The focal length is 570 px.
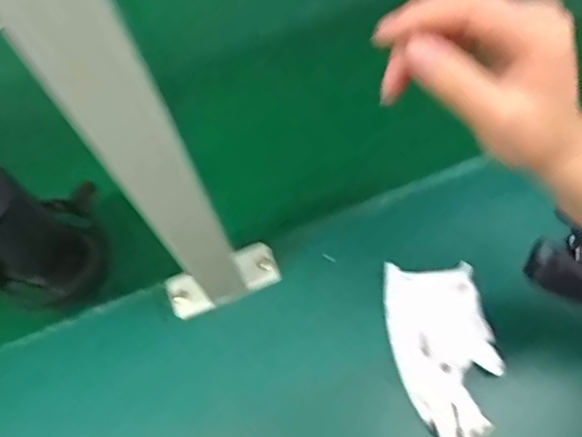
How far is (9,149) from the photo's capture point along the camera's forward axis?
2.901ft

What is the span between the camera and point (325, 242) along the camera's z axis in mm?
553

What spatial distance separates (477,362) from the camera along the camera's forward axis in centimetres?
47.7

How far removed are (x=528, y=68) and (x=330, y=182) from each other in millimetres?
605

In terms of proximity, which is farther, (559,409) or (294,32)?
(294,32)

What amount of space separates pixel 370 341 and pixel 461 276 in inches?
3.97

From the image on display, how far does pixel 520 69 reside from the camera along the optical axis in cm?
27.1

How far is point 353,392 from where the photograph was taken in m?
0.502

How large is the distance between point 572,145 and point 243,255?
316mm

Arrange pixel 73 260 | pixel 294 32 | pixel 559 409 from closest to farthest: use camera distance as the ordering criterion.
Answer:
1. pixel 559 409
2. pixel 73 260
3. pixel 294 32

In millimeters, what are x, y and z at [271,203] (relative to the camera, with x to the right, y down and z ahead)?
(-30, -23, 923)

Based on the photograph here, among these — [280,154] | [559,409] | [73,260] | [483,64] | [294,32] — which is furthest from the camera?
[280,154]

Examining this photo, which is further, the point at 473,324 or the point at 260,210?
the point at 260,210

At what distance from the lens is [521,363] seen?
0.477 metres

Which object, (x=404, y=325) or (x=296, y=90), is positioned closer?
(x=404, y=325)

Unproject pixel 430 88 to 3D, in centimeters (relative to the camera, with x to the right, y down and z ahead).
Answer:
(7.0, -6.4, 28.2)

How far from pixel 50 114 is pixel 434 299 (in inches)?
27.14

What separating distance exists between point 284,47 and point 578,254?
56.1 cm

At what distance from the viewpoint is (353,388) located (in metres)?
0.503

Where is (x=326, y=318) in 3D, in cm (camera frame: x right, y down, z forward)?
(3.3, 9.1, 51.5)

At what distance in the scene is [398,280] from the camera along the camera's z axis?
520mm

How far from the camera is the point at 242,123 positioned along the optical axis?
887 mm

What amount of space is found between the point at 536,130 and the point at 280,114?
601 mm
